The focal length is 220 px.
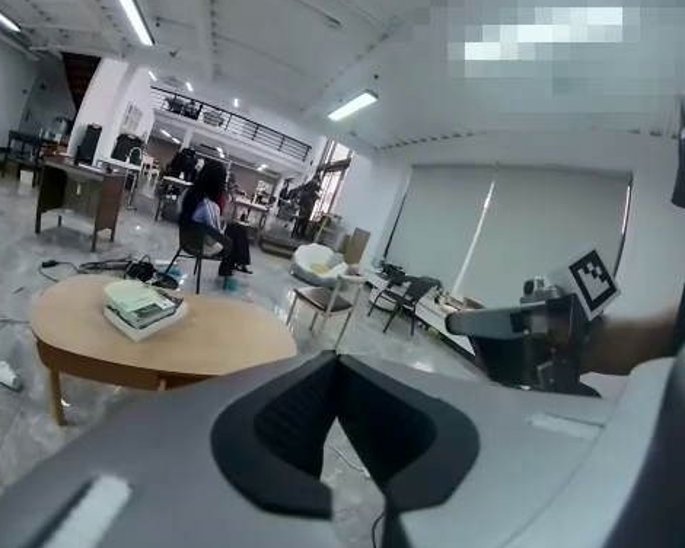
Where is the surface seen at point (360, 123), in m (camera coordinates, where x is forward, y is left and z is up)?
(3.602, -0.369, 2.857)

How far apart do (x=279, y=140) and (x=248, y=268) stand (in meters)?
3.955

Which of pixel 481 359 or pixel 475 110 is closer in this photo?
pixel 481 359

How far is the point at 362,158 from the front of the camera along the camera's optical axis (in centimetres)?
509.9

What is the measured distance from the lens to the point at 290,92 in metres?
3.084

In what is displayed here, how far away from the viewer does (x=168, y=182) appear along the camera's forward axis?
3052 mm

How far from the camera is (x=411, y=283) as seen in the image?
9.431 feet

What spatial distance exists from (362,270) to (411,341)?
7.000ft

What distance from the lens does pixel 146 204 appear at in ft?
10.486

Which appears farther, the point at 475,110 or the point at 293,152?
the point at 293,152

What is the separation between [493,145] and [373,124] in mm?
2139

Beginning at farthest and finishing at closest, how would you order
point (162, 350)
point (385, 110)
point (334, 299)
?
1. point (385, 110)
2. point (334, 299)
3. point (162, 350)

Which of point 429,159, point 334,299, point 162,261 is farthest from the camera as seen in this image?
point 429,159

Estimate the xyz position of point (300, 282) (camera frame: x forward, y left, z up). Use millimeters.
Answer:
(3234, 614, -124)

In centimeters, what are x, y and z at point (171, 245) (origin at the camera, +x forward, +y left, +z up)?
(241.0, 223.3, 32.1)

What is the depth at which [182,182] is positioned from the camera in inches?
125.92

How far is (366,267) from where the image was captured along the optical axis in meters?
4.458

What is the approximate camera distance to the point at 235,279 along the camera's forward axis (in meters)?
2.229

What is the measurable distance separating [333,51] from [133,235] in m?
3.403

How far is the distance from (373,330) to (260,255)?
235.0 cm

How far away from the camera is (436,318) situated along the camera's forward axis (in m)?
3.012

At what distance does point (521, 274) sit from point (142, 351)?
3418mm

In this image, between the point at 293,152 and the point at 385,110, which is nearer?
the point at 385,110
